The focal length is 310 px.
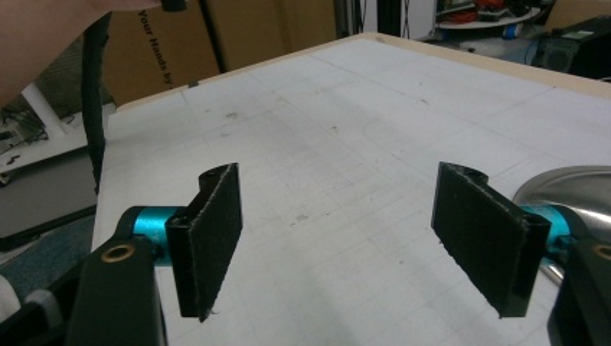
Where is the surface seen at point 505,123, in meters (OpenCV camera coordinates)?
(0.203, -0.051, 0.315)

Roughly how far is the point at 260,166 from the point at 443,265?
0.643 feet

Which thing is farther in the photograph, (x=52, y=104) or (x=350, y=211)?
(x=52, y=104)

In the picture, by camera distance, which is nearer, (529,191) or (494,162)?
(529,191)

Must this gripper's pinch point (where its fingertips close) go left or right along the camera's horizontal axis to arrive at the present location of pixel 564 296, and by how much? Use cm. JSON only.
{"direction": "right", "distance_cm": 4.4}

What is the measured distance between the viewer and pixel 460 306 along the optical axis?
17.3cm

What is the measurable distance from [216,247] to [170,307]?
0.511ft

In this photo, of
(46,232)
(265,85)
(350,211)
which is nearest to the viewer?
(350,211)

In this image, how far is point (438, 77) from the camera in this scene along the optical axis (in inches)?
17.23

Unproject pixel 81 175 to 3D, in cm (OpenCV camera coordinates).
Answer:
(-138.2, 0.9, 192.4)

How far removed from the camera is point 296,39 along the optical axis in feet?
6.223

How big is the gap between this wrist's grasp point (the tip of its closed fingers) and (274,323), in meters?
0.110

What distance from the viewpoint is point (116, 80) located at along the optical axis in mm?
1503

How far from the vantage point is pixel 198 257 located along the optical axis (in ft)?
0.226

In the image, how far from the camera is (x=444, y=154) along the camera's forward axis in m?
0.289

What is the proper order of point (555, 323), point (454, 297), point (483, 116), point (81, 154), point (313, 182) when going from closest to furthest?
point (555, 323), point (454, 297), point (313, 182), point (483, 116), point (81, 154)

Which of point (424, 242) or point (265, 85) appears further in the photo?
point (265, 85)

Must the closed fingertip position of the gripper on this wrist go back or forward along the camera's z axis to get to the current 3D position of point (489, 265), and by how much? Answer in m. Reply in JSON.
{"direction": "back", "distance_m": 0.036}

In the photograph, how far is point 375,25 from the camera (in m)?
1.491

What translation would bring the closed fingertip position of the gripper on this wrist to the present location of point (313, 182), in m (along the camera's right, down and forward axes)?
(-0.001, 0.000, 0.175)

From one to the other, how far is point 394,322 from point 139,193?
271 mm

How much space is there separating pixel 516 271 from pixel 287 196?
0.218 meters

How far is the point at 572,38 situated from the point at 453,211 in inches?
67.52

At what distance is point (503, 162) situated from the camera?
266 millimetres

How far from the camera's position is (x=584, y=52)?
1.298m

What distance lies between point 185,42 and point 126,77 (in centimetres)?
33.6

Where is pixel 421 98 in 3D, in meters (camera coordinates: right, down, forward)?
(0.147, -0.094, 0.391)
